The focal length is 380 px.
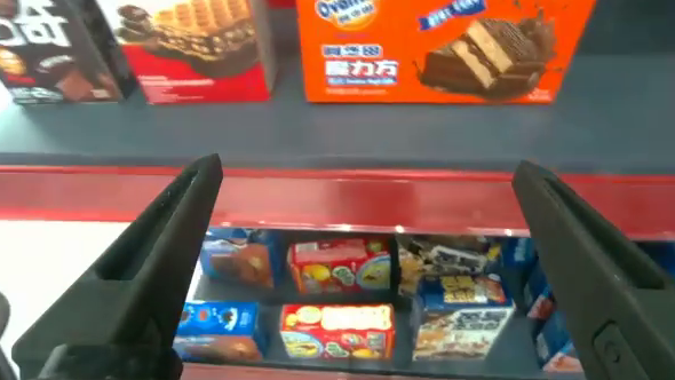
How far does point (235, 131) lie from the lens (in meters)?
0.256

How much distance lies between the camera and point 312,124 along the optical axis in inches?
10.18

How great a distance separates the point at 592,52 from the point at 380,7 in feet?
0.674

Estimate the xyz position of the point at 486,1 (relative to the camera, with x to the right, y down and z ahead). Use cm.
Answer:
(8.8, -11.0, 21.7)

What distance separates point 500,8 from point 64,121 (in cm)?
31.3

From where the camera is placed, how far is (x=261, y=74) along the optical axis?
0.258 m

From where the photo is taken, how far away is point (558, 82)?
0.249m

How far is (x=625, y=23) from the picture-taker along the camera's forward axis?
0.343 metres

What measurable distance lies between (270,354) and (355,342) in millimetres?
128

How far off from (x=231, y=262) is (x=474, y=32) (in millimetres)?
506

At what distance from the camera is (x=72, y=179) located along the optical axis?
0.244m

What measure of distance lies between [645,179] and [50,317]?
277mm

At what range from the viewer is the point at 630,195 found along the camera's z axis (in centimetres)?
21.9

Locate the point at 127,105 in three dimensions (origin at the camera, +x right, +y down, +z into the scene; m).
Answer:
(-0.163, -0.065, 0.287)

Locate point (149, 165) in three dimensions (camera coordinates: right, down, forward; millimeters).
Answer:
(-125, -16, 245)

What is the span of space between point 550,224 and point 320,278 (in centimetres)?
51.6

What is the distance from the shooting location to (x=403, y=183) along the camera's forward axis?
226 millimetres

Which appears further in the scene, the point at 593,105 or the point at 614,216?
the point at 593,105

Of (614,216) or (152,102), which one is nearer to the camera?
(614,216)

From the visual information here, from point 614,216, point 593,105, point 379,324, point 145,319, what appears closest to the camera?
point 145,319

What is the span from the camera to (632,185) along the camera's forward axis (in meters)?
0.217

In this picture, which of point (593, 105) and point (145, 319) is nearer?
point (145, 319)

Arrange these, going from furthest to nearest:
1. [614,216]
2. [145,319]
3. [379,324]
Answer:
[379,324]
[614,216]
[145,319]
